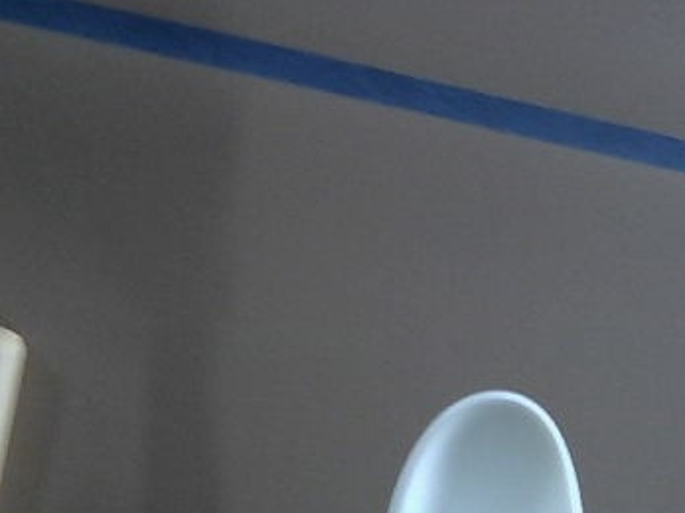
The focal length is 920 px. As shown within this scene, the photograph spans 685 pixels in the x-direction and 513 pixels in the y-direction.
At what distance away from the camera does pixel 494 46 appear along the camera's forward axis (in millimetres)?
270

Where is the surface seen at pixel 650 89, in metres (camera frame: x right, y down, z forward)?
(0.093, -0.050, 0.274)

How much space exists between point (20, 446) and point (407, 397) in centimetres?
11.0

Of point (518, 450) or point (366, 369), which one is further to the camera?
point (366, 369)

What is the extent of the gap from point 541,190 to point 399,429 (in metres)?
0.084

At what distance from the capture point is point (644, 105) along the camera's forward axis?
0.274 meters

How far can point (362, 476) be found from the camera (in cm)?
27.3

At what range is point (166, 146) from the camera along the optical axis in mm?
265

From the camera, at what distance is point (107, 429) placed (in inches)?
10.49

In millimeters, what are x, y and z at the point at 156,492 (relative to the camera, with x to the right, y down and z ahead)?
(-54, 68, 268)

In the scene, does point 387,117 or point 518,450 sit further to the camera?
point 387,117

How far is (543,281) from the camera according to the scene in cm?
27.4

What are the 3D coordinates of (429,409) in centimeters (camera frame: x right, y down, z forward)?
(2.6, 4.6, 27.3)

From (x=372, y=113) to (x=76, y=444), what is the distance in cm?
12.7

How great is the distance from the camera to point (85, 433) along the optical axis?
0.266m

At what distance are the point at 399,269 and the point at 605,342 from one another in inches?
2.68

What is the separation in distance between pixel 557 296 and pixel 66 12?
0.160 meters

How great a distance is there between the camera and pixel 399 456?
0.273 metres

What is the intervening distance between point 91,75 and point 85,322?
68 millimetres

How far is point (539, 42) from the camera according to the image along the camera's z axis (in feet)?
0.890
